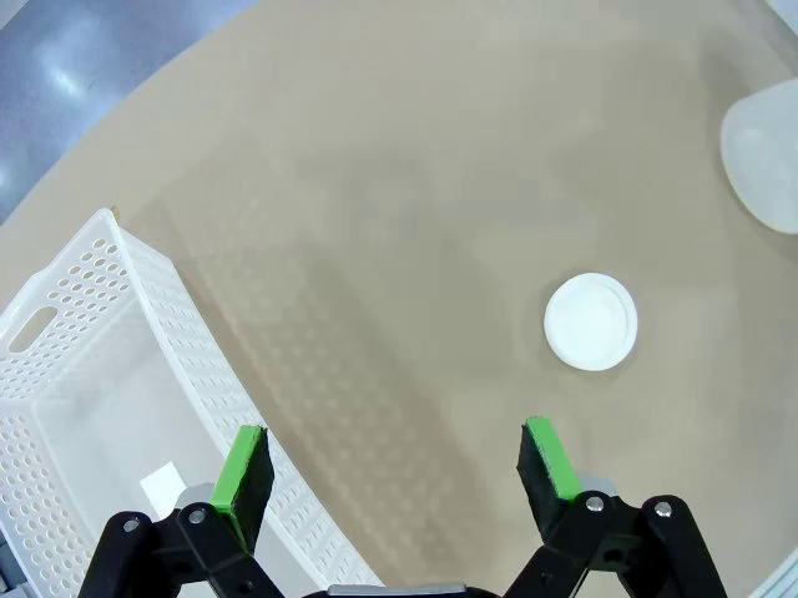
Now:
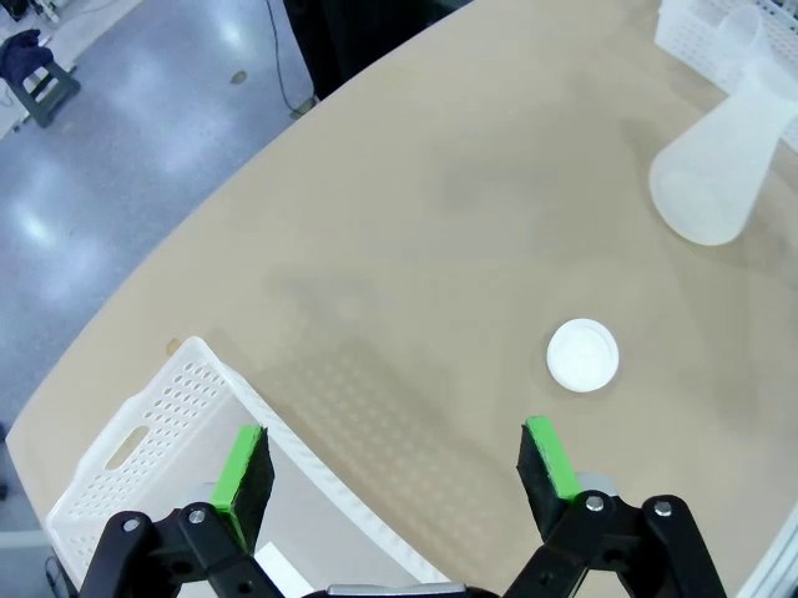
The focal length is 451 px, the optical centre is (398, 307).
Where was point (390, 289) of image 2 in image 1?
[366, 183]
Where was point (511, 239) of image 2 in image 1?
[535, 153]
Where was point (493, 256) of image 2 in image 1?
[506, 167]
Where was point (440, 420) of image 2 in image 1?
[391, 362]
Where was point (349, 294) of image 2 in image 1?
[315, 181]
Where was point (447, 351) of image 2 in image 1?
[418, 276]
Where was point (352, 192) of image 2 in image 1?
[348, 60]
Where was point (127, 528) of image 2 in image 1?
on the gripper
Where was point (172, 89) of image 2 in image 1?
out of view
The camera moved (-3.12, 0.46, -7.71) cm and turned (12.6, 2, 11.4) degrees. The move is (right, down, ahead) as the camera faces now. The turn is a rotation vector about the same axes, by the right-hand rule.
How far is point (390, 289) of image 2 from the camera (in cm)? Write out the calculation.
Same point in image 1: (366, 183)
Lens distortion: small
Corrected for the turn = (366, 183) rotated by (-12.6, -2, -11.4) degrees = (338, 294)
Shift in x = 338 - 390 = -52 px
Pixels from centre = 338 - 398 = -60 px
Depth = (focal length * move right - pixels from centre * move ahead) / shift = (451 * (-3.12) - (-60) * (-7.71)) / (-52) = (-1407.12 - 462.6) / (-52) = -1869.72 / (-52) = 36.0 cm
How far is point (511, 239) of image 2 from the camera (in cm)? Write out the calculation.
Same point in image 1: (535, 153)
Lens distortion: too large to triangulate
Estimated depth: about 35.5 cm
